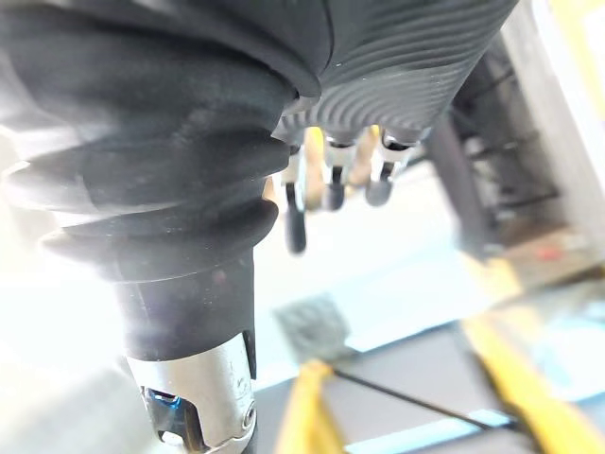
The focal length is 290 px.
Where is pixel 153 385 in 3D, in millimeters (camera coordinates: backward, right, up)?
(-78, -38, -40)

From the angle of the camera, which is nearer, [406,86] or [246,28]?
[246,28]

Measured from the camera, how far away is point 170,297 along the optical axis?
7.1cm

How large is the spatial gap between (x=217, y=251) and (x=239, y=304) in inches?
0.77

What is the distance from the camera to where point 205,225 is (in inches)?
2.62

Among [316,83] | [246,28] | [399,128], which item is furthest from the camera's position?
[399,128]

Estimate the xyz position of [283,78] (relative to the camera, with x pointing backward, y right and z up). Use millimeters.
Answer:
(-63, -2, 35)

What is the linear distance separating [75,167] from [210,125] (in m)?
0.025

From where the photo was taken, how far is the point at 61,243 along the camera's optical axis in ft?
0.199

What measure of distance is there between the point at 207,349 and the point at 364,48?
0.084 meters

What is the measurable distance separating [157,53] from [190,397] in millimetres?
83

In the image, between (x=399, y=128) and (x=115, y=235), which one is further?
(x=399, y=128)

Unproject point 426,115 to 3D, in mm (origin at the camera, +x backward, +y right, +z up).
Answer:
(-99, 46, 43)

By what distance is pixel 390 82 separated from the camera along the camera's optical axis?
8.1cm

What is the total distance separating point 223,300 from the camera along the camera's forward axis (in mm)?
77

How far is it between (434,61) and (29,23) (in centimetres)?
8.2

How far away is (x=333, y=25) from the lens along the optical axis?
0.057 metres

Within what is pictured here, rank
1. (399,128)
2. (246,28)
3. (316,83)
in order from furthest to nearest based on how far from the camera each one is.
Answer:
(399,128) > (316,83) > (246,28)

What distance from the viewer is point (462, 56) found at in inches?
2.94

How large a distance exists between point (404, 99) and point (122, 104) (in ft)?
0.261

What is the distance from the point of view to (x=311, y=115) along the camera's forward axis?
4.06 inches

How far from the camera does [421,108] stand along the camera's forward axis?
0.312 ft

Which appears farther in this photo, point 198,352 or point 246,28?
point 198,352
